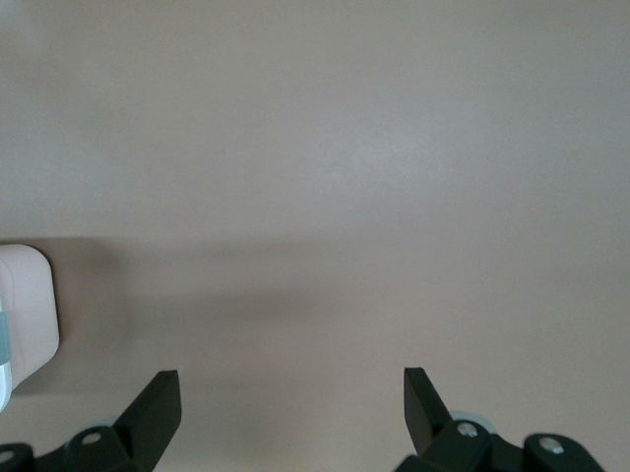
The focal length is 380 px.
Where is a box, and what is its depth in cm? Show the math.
Pixel: (25, 305)
Edges: (21, 245), (36, 370)
Apparent span = √((36 − 21)² + (370 − 245)²) = 126 px
Actual span ≈ 18.3 cm
Distance from the camera = focal length × actual span / apparent span = 380 × 18.3 / 126 = 55.2 cm
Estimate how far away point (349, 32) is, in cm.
54.4
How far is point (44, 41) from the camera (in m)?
0.55
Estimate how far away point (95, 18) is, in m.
0.55
